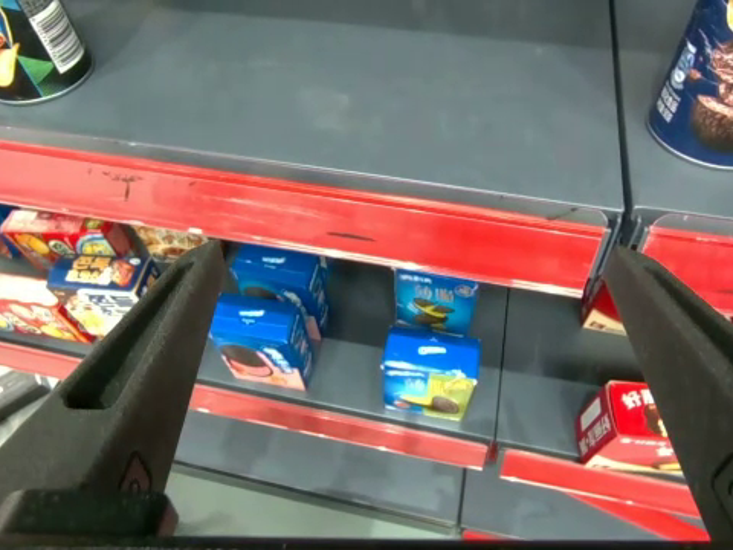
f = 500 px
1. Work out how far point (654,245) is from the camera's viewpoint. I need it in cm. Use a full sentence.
Point (654,245) sits 24 cm from the camera.
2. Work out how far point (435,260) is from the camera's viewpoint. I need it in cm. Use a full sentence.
Point (435,260) sits 28 cm from the camera.
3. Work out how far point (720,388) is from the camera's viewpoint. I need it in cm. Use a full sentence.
Point (720,388) sits 8 cm from the camera.
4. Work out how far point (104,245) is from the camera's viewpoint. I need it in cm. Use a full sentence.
Point (104,245) sits 68 cm from the camera.
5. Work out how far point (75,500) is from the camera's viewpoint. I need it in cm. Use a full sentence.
Point (75,500) sits 6 cm from the camera.
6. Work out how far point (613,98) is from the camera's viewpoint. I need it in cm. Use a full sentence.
Point (613,98) sits 29 cm from the camera.
